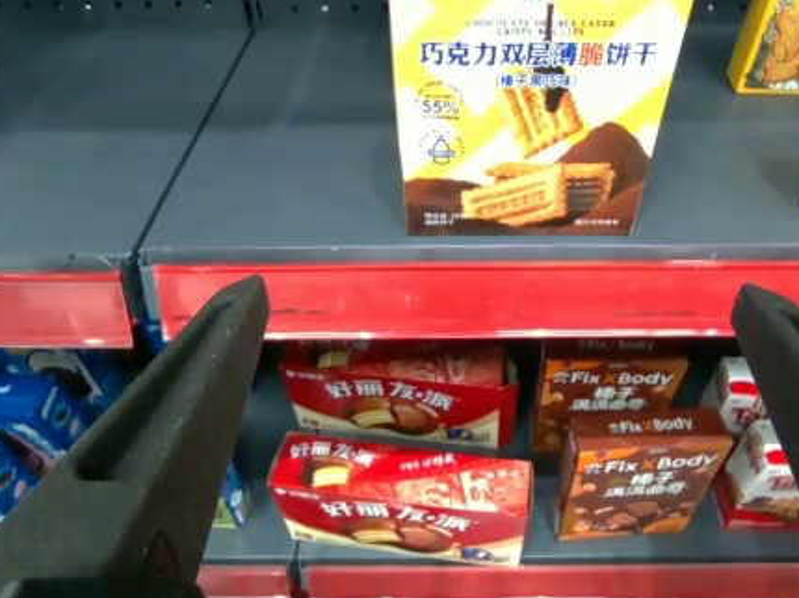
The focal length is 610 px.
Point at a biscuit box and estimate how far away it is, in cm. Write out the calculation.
Location: (430, 504)
Edge pixels: (267, 483), (525, 515)
Apparent size = sqrt((525 - 267)**2 + (515 - 483)**2) = 260 px
Real size ~ 22.3 cm
Depth = focal length * real size / apparent size = 610 * 22.3 / 260 = 52.3 cm
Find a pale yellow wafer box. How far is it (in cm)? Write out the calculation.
Location: (532, 60)
Edge pixels: (396, 109), (662, 109)
Apparent size = 662 - 396 = 266 px
Real size ~ 10.6 cm
Depth = focal length * real size / apparent size = 610 * 10.6 / 266 = 24.3 cm
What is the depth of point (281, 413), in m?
0.671
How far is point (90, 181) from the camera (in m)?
0.327
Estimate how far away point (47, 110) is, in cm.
38.0
